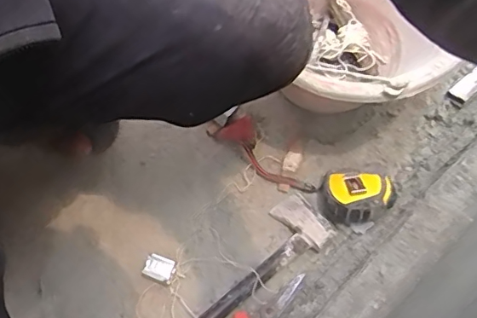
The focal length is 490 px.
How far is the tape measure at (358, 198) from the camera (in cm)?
59.6
